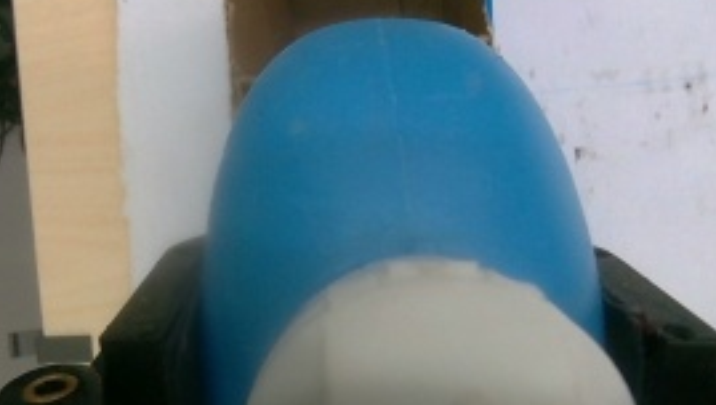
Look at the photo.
Which object has the greater depth, the spot at pixel (x=248, y=225) or the spot at pixel (x=6, y=283)?

spot at pixel (x=6, y=283)

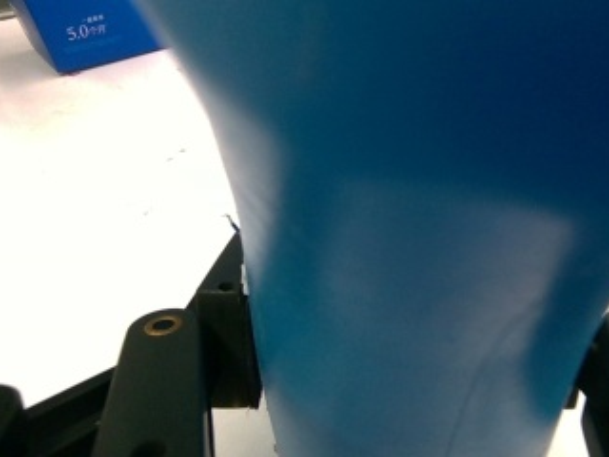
Which object has the greater depth, the spot at pixel (x=179, y=282) or the spot at pixel (x=347, y=328)?

spot at pixel (x=179, y=282)

